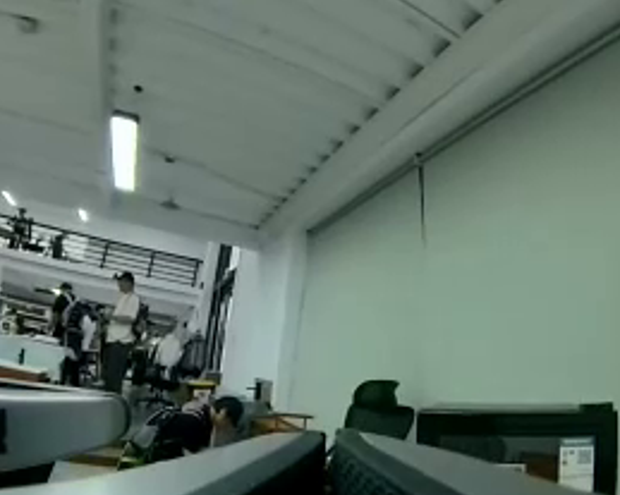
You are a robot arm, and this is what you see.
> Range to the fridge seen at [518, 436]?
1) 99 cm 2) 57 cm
2
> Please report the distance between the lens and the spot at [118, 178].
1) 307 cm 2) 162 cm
1
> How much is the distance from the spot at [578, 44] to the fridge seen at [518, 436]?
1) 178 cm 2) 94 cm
1
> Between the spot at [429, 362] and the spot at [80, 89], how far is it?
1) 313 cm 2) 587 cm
1
